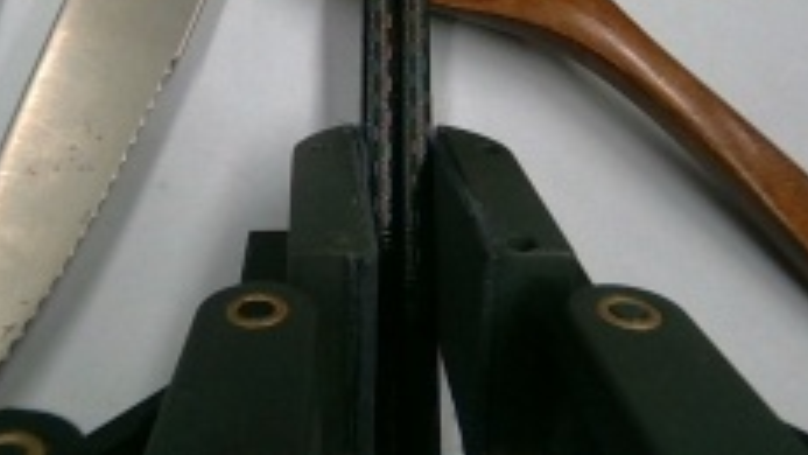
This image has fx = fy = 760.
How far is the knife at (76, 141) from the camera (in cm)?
11.5
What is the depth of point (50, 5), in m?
0.12
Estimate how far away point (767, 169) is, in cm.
11.2
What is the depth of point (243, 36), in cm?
12.6
